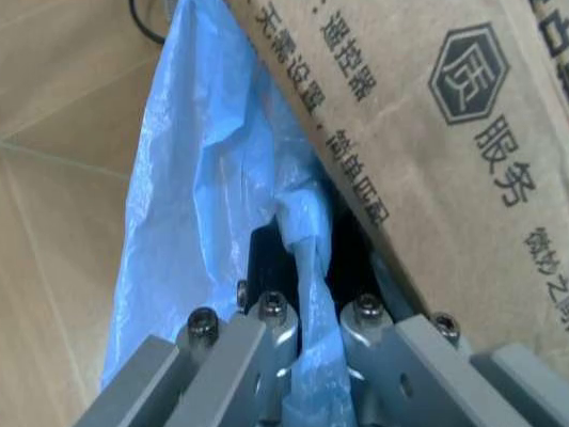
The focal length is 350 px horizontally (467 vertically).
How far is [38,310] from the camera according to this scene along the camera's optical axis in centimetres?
33.4

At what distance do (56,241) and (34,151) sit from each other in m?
0.096

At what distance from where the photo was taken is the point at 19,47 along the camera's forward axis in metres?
0.435

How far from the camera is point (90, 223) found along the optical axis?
0.369 m

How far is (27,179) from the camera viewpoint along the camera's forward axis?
37.7 centimetres

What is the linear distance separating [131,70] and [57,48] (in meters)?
0.102

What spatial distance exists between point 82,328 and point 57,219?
10.0 cm

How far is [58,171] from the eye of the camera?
1.263 feet

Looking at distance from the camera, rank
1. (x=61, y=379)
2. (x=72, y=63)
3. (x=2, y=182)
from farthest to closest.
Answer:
1. (x=72, y=63)
2. (x=2, y=182)
3. (x=61, y=379)

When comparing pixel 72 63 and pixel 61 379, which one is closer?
pixel 61 379

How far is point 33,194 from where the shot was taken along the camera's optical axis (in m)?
0.372

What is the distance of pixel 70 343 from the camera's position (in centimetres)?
32.8

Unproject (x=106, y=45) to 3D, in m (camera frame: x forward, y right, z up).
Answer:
(0.452, -0.238, 0.168)

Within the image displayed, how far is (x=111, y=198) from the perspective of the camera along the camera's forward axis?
38.2 cm

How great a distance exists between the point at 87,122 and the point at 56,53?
3.83 inches

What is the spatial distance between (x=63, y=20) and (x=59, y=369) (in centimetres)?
34.9

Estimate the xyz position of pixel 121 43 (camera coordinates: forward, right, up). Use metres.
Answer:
(0.455, -0.220, 0.171)

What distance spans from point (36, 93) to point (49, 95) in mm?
16

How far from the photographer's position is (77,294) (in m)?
0.344

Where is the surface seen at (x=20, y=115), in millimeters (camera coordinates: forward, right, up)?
(403, -319, 89)

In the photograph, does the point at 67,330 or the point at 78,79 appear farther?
the point at 78,79

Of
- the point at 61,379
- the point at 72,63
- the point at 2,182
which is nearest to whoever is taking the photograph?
the point at 61,379
